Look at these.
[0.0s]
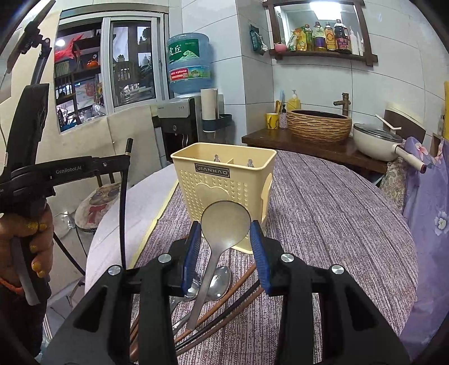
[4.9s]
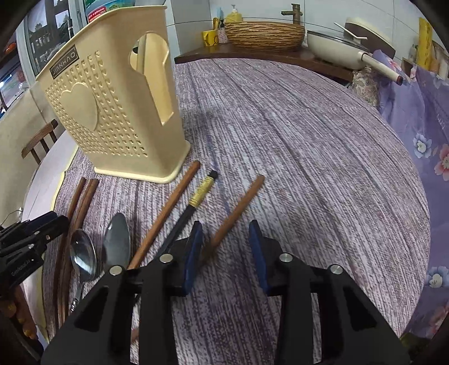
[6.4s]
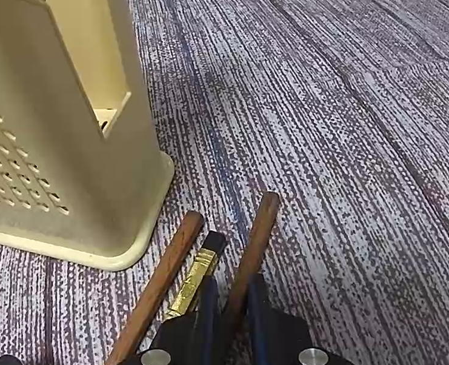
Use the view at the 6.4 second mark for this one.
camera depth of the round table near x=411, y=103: 18 centimeters.
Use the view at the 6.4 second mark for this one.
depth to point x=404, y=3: 27 centimeters.
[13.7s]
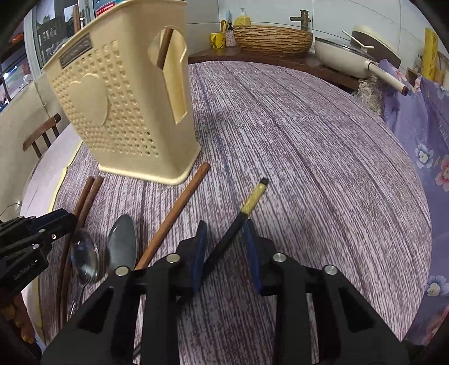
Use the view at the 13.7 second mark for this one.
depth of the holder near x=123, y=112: 10 centimeters.
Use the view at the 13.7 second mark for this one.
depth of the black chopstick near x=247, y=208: 14 centimeters.
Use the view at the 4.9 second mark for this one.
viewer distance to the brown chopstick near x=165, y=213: 14 centimeters.
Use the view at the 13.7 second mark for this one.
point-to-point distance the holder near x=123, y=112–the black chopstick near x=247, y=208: 12 centimeters.
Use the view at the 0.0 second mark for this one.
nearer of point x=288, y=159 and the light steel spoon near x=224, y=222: The light steel spoon near x=224, y=222.
